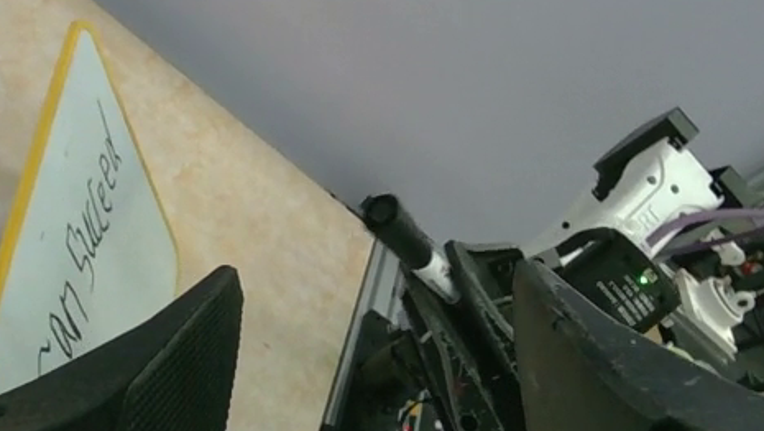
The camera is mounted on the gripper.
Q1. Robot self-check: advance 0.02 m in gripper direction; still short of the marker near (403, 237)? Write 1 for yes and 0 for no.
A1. 1

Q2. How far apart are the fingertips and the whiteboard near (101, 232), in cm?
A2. 36.6 cm.

